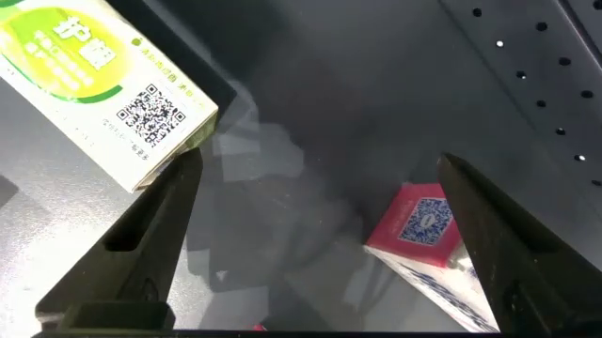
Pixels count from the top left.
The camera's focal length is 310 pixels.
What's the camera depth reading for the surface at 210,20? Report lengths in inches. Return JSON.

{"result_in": 5.6}

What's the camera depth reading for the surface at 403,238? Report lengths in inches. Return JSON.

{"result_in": 5.7}

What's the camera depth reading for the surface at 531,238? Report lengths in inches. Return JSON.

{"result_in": 3.1}

